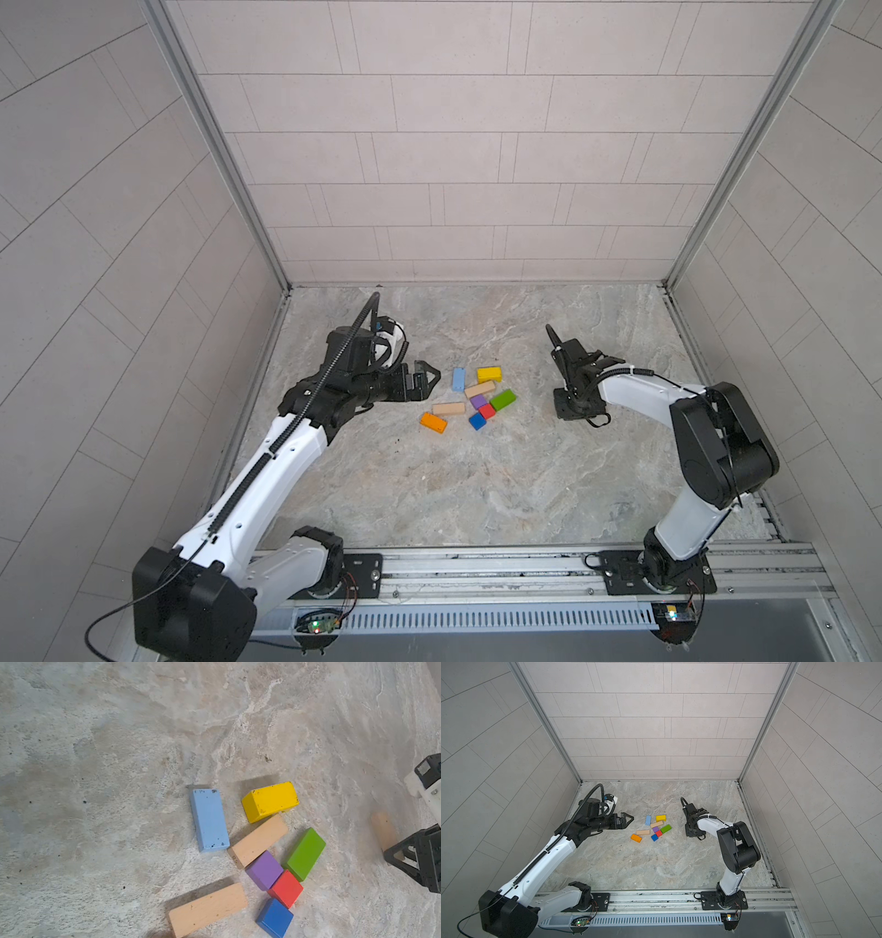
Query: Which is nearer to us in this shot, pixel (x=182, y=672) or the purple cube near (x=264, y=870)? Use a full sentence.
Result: Comparing pixel (x=182, y=672) and the purple cube near (x=264, y=870), the smaller distance from the camera belongs to the purple cube near (x=264, y=870).
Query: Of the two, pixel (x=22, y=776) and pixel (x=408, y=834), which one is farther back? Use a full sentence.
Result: Comparing how far pixel (x=22, y=776) and pixel (x=408, y=834) are from the camera, the farther is pixel (x=408, y=834).
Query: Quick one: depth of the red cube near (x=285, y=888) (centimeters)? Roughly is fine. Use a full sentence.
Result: As far as I can tell, the red cube near (x=285, y=888) is 32 centimetres from the camera.
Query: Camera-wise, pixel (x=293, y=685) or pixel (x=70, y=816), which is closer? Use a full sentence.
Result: Between pixel (x=293, y=685) and pixel (x=70, y=816), the one that comes first in depth is pixel (x=70, y=816).
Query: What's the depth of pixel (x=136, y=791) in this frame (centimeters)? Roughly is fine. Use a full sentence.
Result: From where the picture was taken, pixel (x=136, y=791) is about 32 centimetres away.
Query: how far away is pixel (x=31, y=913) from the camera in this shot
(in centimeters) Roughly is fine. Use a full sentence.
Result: From where the picture was taken, pixel (x=31, y=913) is about 26 centimetres away.
